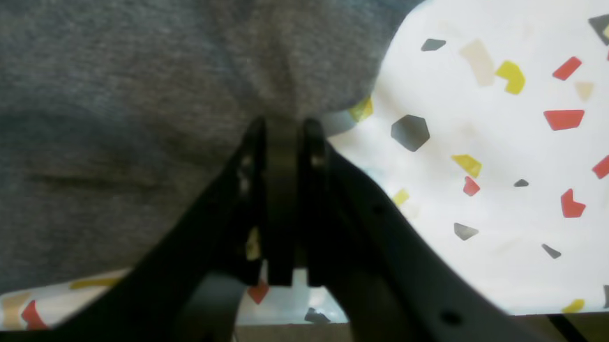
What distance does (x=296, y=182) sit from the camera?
90 millimetres

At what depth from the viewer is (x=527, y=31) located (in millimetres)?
141

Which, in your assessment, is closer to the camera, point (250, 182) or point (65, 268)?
point (250, 182)

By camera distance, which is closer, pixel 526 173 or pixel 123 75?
pixel 123 75

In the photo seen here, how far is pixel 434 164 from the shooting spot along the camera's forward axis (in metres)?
0.153

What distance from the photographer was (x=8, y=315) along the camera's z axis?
0.142 m

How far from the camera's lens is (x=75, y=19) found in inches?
4.68

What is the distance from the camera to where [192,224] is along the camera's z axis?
0.077 meters

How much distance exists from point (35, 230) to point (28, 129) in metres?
0.036

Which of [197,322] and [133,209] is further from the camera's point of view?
[133,209]

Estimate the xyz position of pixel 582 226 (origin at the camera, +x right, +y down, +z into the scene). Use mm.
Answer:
(114, 23, 159)

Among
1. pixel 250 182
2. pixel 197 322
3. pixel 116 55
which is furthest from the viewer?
pixel 116 55

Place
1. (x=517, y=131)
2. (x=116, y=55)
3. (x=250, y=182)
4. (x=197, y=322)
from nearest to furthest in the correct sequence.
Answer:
(x=197, y=322) < (x=250, y=182) < (x=116, y=55) < (x=517, y=131)

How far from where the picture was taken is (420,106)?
14.8 cm

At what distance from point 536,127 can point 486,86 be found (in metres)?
0.026

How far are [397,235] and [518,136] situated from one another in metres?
0.103

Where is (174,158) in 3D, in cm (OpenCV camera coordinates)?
(-4.5, -0.4, 13.0)

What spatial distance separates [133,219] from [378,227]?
3.71 inches

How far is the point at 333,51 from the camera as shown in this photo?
0.121 m

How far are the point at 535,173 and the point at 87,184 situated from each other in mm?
169

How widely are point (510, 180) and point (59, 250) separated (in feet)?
0.566

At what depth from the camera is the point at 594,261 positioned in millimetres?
163

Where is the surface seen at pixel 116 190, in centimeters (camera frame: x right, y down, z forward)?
(-6.7, 0.7, 13.3)
